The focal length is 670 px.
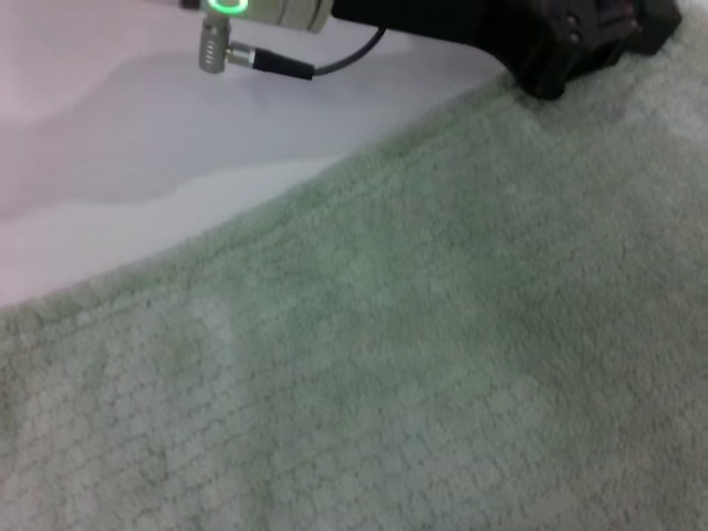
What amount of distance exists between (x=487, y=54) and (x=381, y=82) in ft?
0.156

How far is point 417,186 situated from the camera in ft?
0.867

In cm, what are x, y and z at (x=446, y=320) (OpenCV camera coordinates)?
(3.0, 1.9, 23.3)

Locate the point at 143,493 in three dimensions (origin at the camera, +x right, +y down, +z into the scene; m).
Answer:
(-0.071, 0.074, 0.220)

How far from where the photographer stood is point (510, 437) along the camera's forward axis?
0.689 feet

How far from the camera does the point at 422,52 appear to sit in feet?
0.990

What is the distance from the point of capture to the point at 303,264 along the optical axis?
10.02 inches

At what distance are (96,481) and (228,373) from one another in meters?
0.055

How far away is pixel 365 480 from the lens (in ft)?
0.692

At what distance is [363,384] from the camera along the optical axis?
0.226 m

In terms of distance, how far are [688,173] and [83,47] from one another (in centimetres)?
28.9

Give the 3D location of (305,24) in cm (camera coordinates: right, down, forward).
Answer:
(-2.1, -9.0, 24.9)

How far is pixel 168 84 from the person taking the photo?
12.58 inches

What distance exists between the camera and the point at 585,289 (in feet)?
0.758

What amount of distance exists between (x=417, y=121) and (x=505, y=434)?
0.445 feet

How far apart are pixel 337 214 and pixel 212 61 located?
0.271 feet

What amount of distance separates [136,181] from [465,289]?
15.1 cm

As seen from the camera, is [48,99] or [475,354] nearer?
[475,354]

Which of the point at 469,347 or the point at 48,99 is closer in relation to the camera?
the point at 469,347

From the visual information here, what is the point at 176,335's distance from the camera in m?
0.248
